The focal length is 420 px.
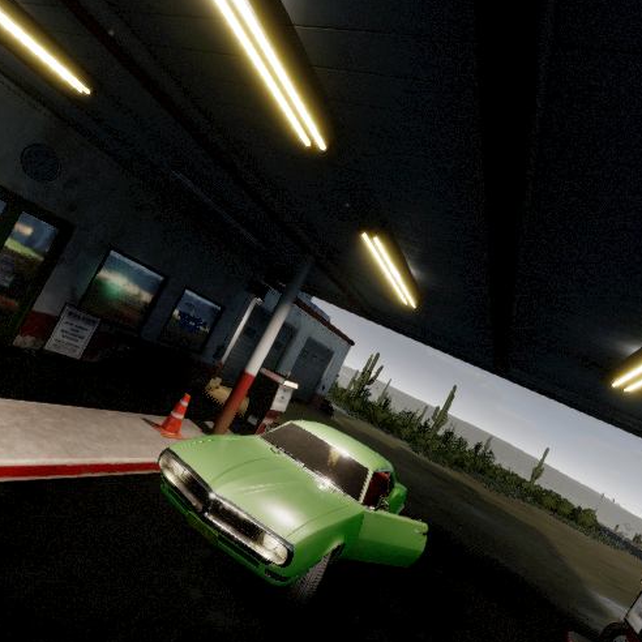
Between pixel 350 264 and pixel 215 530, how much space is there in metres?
5.47

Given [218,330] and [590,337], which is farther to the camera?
[218,330]

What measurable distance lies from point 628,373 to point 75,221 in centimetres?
960

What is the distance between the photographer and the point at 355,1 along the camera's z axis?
2.53 metres

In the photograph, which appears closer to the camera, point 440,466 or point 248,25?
point 248,25

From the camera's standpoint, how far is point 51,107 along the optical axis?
6967mm

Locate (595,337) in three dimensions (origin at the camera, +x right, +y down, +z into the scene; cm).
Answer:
(362, 23, 542)

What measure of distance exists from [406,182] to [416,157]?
1.58 ft

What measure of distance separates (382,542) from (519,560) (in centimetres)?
859

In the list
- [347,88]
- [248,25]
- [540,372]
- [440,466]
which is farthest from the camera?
[440,466]

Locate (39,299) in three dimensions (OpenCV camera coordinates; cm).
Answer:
(-531, -37, 805)

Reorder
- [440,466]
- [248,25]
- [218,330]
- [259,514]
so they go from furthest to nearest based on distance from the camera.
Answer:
[440,466] > [218,330] > [259,514] > [248,25]

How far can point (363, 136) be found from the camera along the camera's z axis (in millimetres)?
3786

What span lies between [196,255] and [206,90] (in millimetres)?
6656

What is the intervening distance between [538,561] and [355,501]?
10.7m

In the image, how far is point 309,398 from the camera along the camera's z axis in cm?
2183

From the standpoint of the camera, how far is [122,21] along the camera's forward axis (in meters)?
3.98

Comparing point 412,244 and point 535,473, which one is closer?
point 412,244

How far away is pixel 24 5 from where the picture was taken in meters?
4.75

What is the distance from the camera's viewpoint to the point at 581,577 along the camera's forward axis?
1328 centimetres

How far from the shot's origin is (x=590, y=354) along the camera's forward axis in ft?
20.1

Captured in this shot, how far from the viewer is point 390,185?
172 inches

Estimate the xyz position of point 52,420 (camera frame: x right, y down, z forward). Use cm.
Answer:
(-333, 126, 518)
